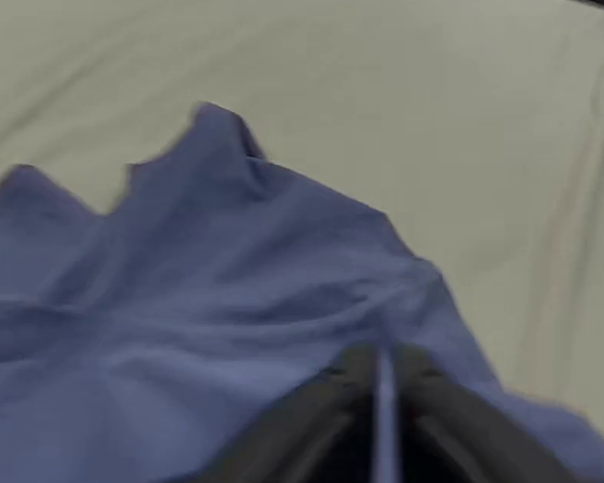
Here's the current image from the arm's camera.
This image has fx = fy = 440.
In this image, the depth of the spot at (590,228) is roughly 25.9 cm.
The photo places the spot at (118,74) at a depth of 36.6 cm.
Along the camera's viewing axis, the spot at (411,50) is 40.7 cm out.
Looking at the spot at (343,14) and the spot at (306,191), what sits nearer the lens is the spot at (306,191).
The photo places the spot at (517,67) at a depth of 39.8 cm.
